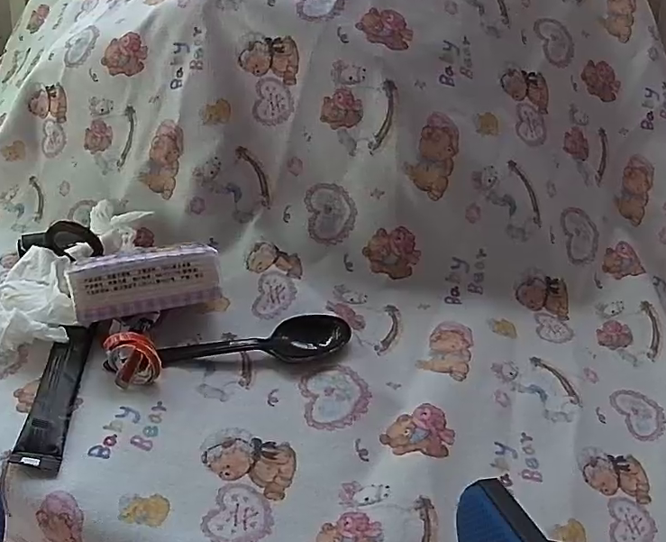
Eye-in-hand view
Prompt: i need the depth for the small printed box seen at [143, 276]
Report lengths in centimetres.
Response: 24.8

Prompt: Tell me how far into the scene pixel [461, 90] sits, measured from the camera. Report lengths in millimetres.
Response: 315

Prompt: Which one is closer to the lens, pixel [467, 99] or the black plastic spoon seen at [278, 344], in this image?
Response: black plastic spoon seen at [278, 344]

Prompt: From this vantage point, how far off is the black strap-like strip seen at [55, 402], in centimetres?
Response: 21.7

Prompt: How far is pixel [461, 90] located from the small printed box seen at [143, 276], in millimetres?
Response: 211

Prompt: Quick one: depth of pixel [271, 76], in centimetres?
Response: 31.3

